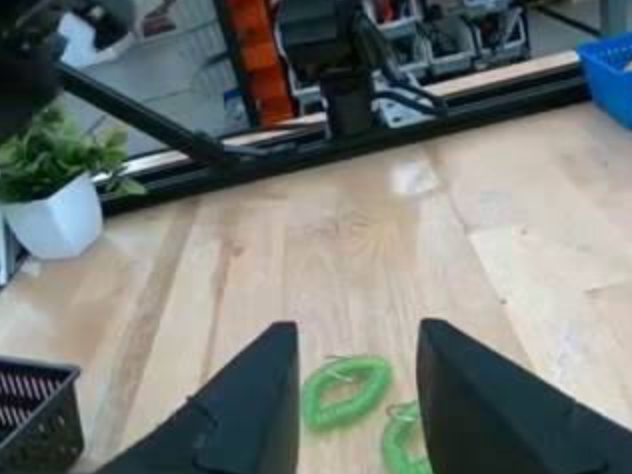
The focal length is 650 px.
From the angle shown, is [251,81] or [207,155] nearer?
[207,155]

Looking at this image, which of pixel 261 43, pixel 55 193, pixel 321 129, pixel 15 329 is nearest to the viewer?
pixel 15 329

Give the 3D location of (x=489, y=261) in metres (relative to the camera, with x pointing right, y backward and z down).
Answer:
(0.116, -0.443, 0.016)

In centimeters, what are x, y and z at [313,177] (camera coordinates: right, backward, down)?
(-0.4, -65.9, -6.1)

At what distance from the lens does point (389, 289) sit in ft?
1.450

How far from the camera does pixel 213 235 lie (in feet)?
1.943

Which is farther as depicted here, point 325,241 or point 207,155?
point 207,155

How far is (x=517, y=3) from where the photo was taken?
216.0cm

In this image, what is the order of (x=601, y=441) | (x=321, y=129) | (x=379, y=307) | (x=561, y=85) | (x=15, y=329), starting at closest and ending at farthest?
1. (x=601, y=441)
2. (x=379, y=307)
3. (x=15, y=329)
4. (x=561, y=85)
5. (x=321, y=129)

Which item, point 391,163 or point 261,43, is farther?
point 261,43

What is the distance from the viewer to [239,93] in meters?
2.812

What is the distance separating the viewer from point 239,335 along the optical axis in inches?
17.17

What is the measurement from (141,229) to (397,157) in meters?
0.267

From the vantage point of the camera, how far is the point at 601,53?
2.060 feet

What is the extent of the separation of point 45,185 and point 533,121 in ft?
1.551

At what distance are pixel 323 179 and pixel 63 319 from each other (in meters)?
0.278

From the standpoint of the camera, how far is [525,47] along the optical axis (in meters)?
2.251

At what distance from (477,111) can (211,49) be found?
234.4 centimetres

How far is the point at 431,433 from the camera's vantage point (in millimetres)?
95

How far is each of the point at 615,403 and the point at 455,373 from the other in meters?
0.265

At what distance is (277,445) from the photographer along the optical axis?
0.240ft

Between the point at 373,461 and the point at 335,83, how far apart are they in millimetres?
429

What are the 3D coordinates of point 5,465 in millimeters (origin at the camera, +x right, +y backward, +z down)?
(-153, -312, 112)
